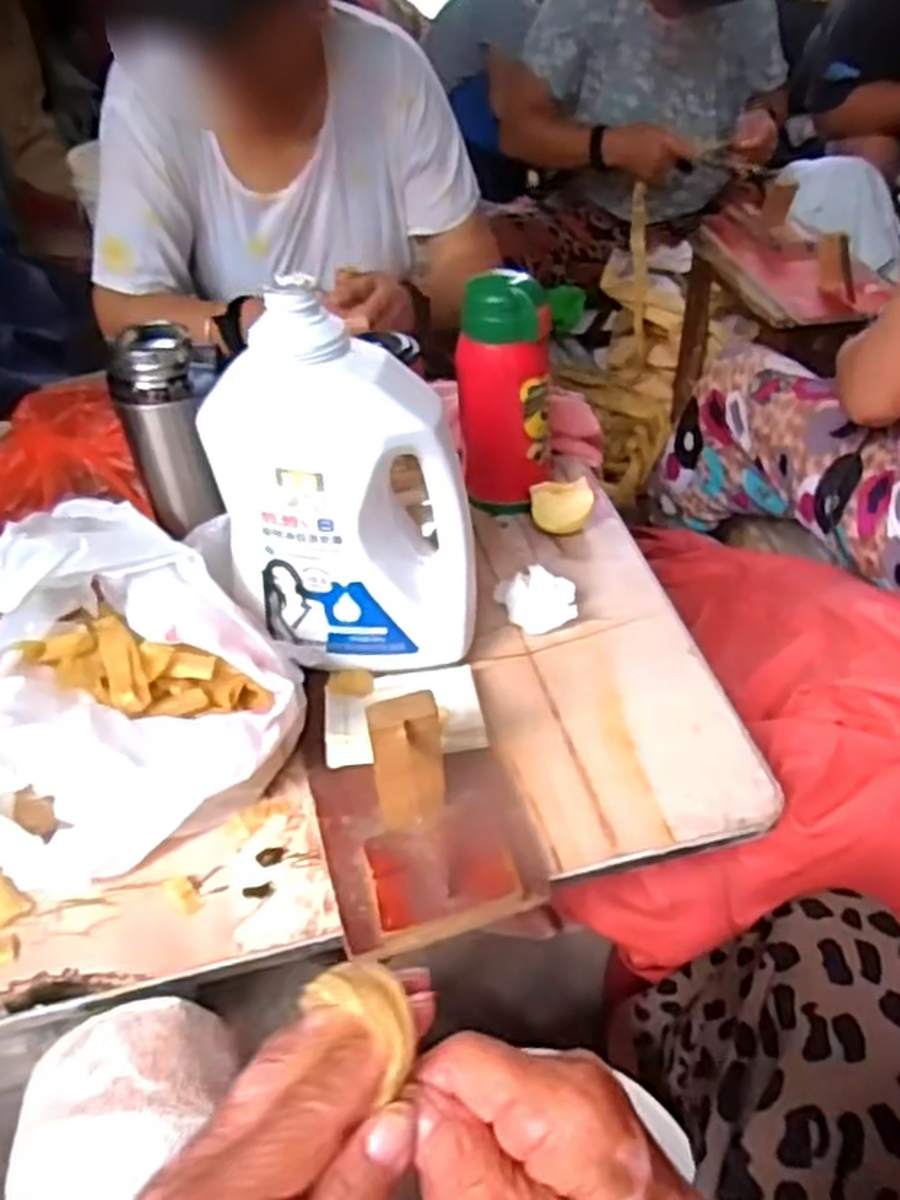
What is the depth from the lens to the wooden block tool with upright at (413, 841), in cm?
54.0
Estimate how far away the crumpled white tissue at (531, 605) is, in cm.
69.5
